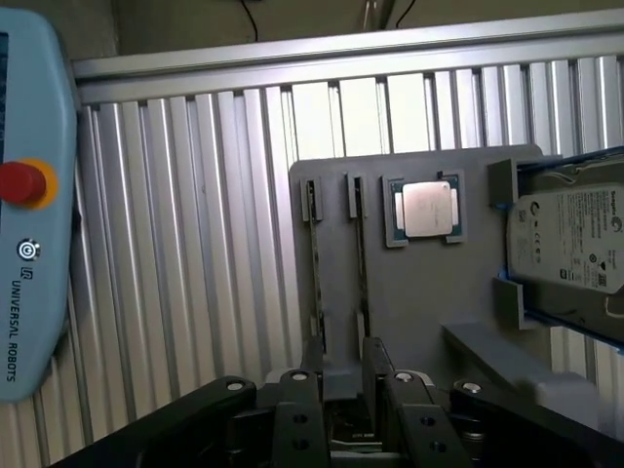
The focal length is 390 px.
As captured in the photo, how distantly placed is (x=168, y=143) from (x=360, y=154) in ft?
0.527

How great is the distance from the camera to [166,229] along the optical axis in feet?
1.057

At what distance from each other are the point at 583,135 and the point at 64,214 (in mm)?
421

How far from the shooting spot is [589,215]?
0.713 feet

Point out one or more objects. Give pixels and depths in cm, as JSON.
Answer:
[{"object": "ram", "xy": [361, 278], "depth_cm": 31.1}, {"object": "silver hard drive", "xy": [570, 253], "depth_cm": 23.5}, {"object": "teach pendant", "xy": [29, 195], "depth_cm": 26.5}, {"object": "grey holder", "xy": [429, 293], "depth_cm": 31.6}, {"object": "CPU chip", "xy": [426, 209], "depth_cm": 30.0}]

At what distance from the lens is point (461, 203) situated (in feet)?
0.991

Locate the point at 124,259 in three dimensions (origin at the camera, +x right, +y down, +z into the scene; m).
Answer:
(-0.158, 0.018, 0.324)

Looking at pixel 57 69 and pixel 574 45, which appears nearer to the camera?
pixel 57 69

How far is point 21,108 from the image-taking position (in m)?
0.276

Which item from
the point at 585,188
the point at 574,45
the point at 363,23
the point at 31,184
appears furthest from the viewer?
the point at 363,23

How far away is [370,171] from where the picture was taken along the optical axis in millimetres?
312

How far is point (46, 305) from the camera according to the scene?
0.288m

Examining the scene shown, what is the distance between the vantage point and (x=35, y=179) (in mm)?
267

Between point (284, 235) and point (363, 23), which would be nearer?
point (284, 235)

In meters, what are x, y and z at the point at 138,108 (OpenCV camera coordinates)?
(-0.145, -0.109, 0.320)

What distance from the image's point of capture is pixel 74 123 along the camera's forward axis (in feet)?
0.932

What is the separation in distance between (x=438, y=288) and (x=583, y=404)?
5.64 inches

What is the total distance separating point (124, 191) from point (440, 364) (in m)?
0.302
